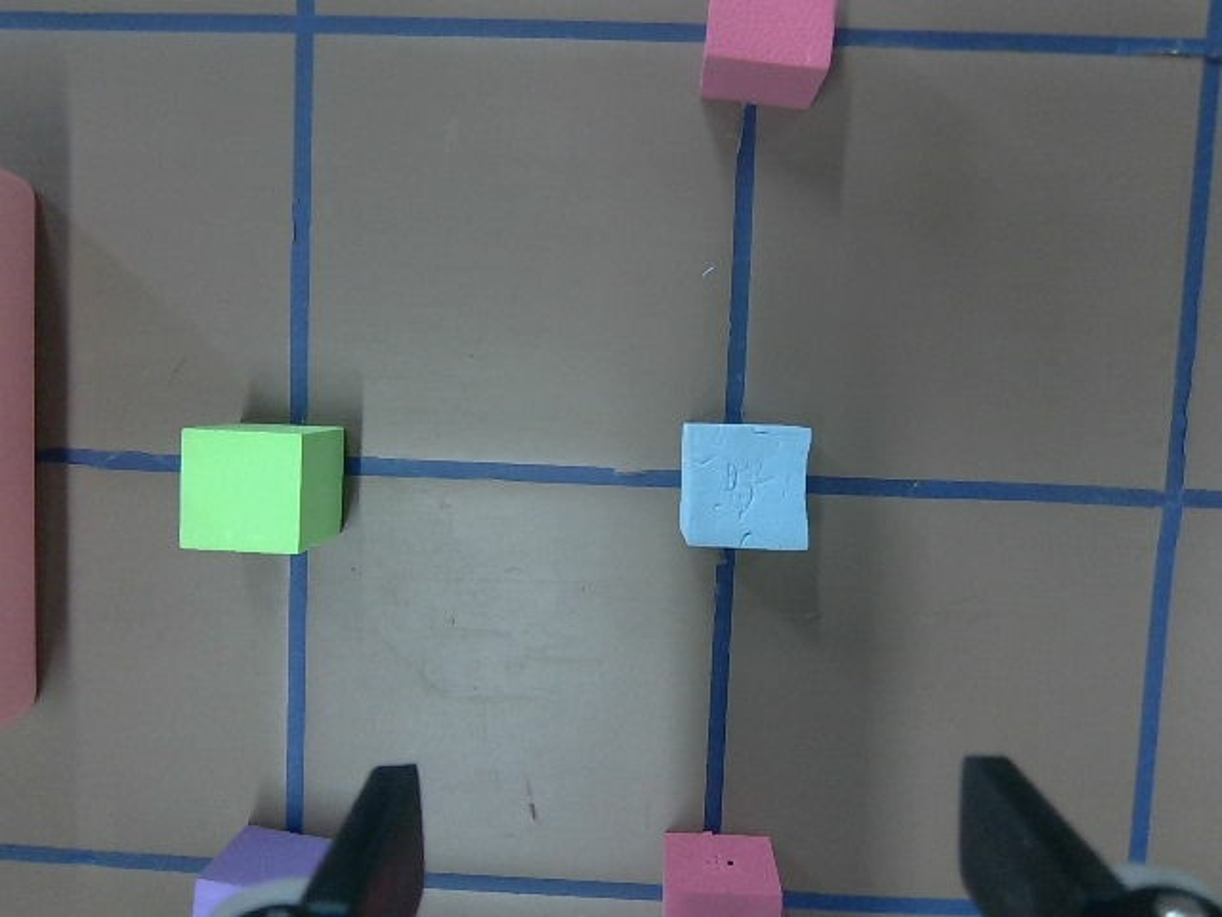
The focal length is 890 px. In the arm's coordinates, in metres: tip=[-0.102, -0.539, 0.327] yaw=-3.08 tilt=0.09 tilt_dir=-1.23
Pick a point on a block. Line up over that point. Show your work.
Block: pixel (260, 482)
Where the gripper would land: (658, 547)
Offset right in the image ≈ -0.196 m
Offset up in the image ≈ 0.044 m
Image right, in the arm's axes = (cos(yaw), sin(yaw)) = (cos(-3.08), sin(-3.08)) = (-0.998, -0.062)
Image up, in the arm's axes = (-sin(yaw), cos(yaw)) = (0.062, -0.998)
Move = offset right · image right + offset up · image up = -0.196 · (-0.998, -0.062) + 0.044 · (0.062, -0.998) = (0.198, -0.032) m
Target = tip + move = (-0.102, -0.539) + (0.198, -0.032) = (0.096, -0.571) m
Length of the move = √(0.198² + (-0.032)²) = 0.201 m
Lined up to begin with (within 0.02 m)? 0.201 ≥ 0.02, so no
